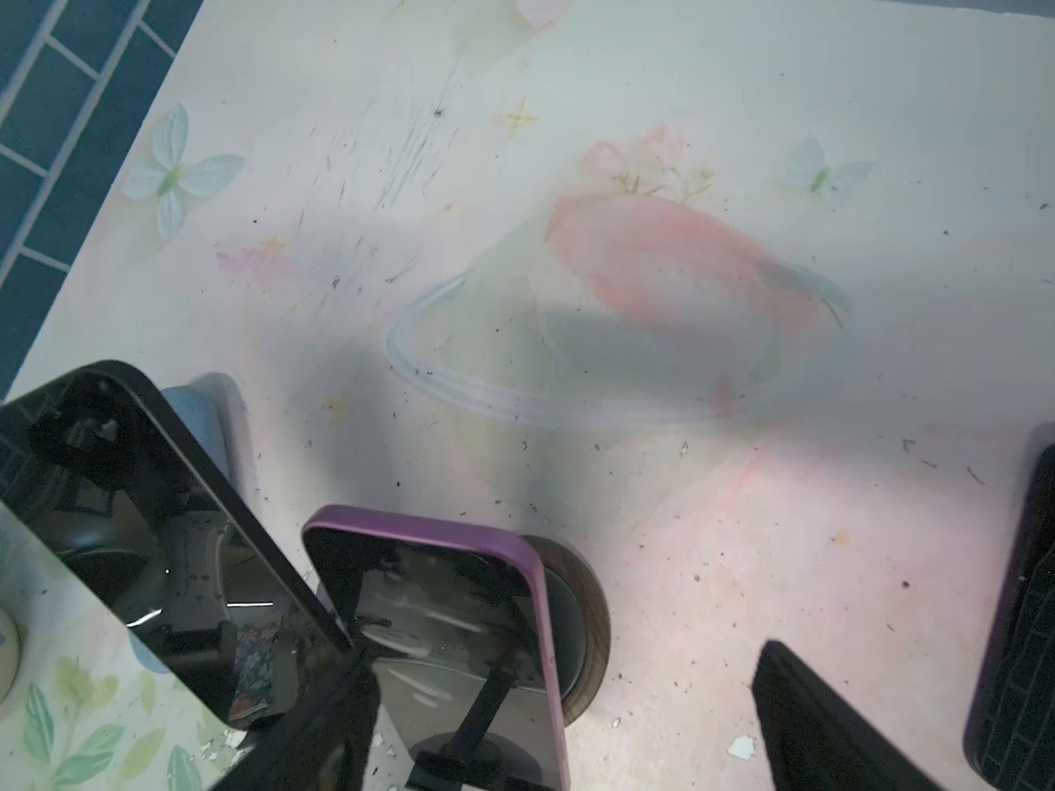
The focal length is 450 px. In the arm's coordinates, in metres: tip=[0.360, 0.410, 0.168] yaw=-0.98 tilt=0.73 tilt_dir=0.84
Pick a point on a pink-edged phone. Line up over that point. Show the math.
Pink-edged phone: at (436, 588)
Spot straight below the gripper: (615, 585)
Error right in the picture ≈ -0.039 m
Error up in the picture ≈ 0.013 m
Picture right, in the arm's axes = (cos(yaw), sin(yaw)) = (cos(-0.98), sin(-0.98)) = (0.557, -0.830)
Picture up, in the arm's axes = (-sin(yaw), cos(yaw)) = (0.830, 0.557)
Move = error right × picture right + error up × picture up = -0.039 × (0.557, -0.830) + 0.013 × (0.830, 0.557) = (-0.011, 0.040) m
Goal = tip + move = (0.360, 0.410) + (-0.011, 0.040) = (0.349, 0.450) m
Distance to move = √((-0.011)² + 0.040²) = 0.041 m
Lined up before the move (within 0.02 m)? 0.041 ≥ 0.02, so no
